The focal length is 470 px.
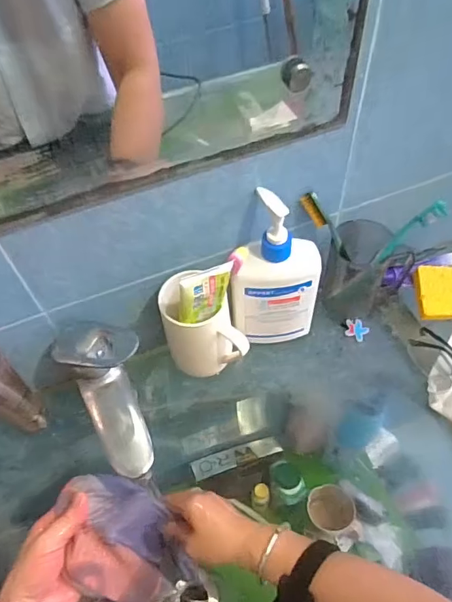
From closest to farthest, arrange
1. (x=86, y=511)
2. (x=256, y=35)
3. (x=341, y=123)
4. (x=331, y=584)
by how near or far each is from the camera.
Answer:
(x=331, y=584), (x=86, y=511), (x=341, y=123), (x=256, y=35)

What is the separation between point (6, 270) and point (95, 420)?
15.9cm

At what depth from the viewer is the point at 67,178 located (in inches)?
15.02

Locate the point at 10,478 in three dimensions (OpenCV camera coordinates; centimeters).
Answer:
(-24.4, 20.4, 50.5)

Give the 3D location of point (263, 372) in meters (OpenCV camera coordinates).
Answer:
(0.046, 0.092, 0.566)

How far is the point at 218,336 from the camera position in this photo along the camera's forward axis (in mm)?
492

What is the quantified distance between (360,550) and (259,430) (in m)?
0.274

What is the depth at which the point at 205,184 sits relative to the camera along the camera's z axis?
0.446 meters

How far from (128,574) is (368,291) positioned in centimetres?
42.7

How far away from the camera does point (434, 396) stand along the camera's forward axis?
51.1 cm

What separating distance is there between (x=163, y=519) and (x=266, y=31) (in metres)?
1.880

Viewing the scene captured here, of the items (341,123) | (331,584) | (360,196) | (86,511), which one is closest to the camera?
(331,584)

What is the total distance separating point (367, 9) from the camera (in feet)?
1.275

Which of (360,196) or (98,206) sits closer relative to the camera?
(98,206)

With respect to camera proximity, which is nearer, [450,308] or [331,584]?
[331,584]

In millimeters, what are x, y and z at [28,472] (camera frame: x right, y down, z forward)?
(-229, 201, 516)

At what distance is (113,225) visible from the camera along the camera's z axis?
1.422ft

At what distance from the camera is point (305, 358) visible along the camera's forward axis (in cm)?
58.0

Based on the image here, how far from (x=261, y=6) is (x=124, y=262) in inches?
65.30

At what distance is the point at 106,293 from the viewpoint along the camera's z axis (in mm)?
484

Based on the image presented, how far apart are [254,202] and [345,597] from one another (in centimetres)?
36.7

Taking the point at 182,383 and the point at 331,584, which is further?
the point at 182,383

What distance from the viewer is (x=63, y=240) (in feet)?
1.400
